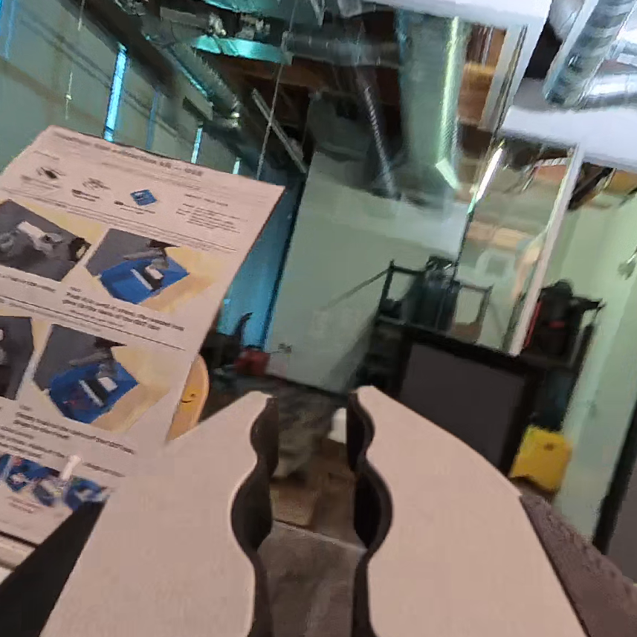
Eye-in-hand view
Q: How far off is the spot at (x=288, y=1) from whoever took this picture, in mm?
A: 3911 millimeters
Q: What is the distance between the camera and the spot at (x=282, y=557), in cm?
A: 250.6 centimeters
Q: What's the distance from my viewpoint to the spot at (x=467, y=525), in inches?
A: 3.4 inches
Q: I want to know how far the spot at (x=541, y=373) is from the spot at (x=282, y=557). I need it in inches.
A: 78.3 inches
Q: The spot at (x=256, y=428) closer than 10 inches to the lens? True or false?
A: true
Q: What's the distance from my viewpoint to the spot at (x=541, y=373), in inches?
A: 33.7 inches
